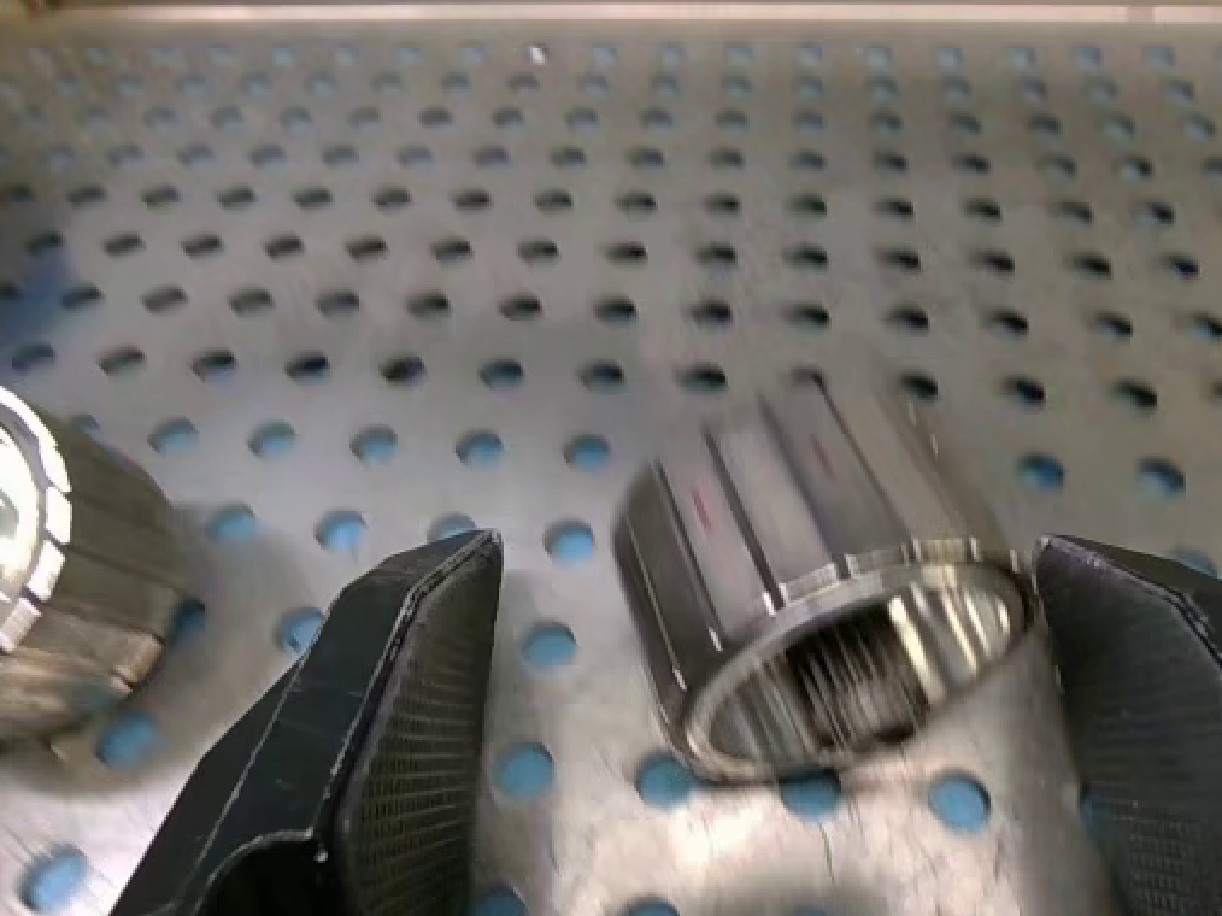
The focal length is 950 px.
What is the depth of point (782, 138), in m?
0.174
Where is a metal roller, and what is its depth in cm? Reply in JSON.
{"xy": [37, 555], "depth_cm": 8.8}
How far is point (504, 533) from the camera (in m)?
0.117
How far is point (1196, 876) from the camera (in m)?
0.071
